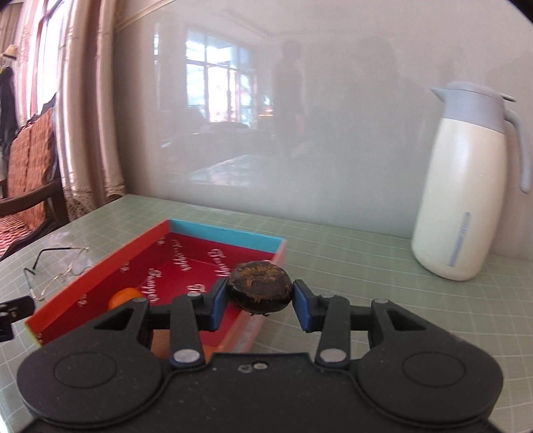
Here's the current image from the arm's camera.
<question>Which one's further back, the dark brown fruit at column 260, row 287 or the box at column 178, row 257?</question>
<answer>The box</answer>
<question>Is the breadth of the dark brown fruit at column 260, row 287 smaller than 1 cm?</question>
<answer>No</answer>
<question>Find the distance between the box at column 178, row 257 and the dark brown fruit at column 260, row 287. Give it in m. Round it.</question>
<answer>0.24 m</answer>
